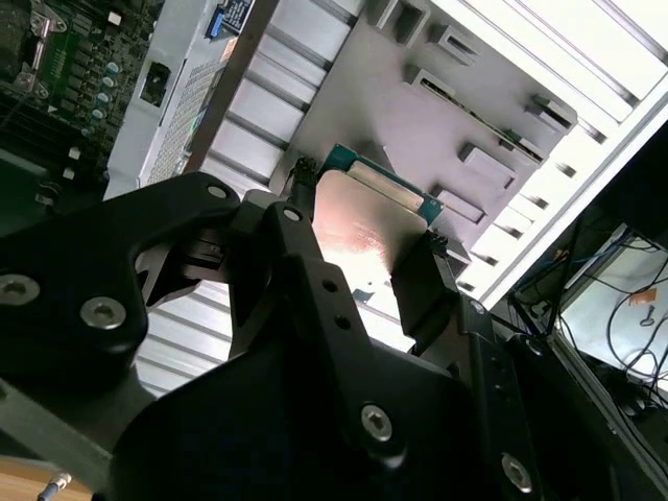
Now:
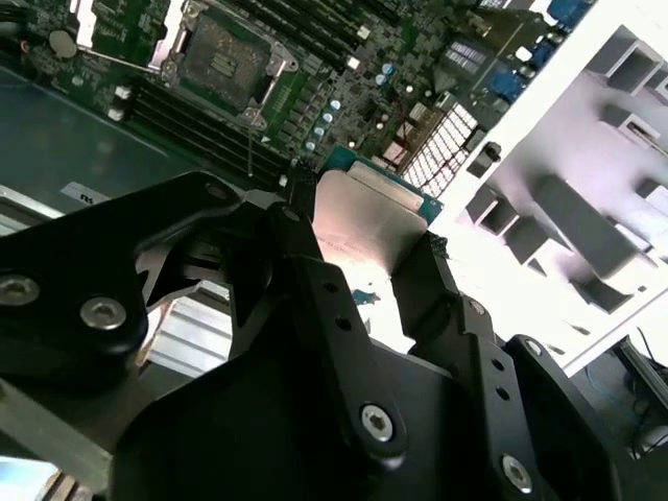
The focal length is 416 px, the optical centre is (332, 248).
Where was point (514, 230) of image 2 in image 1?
hidden
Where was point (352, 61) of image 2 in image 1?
[111, 15]
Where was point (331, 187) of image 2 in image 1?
moved
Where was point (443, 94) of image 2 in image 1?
hidden
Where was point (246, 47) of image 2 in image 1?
[4, 5]
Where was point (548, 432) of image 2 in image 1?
on the gripper
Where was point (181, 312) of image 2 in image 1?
hidden
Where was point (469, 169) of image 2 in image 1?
[143, 96]
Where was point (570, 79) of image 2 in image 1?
out of view
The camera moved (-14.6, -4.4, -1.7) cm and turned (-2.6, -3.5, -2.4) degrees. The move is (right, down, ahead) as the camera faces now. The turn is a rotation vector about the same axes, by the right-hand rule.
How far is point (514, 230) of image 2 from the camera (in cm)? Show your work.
In image 1: hidden, so can't triangulate
Estimated depth ≈ 42.0 cm
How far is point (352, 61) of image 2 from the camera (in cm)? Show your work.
In image 1: (111, 15)
Lens distortion: small
Without the rotation = (111, 15) rotated by (2.6, 3.5, 2.4) degrees = (147, -12)
Disparity in x = 147 - 352 = -205 px
Pixels from centre = 147 - 332 = -185 px
Depth = (focal length × move right - pixels from centre × move ahead) / disparity = (416 × (-14.6) - (-185) × (-1.7)) / (-205) = (-6073.6 - 314.5) / (-205) = -6388.1 / (-205) = 31.2 cm
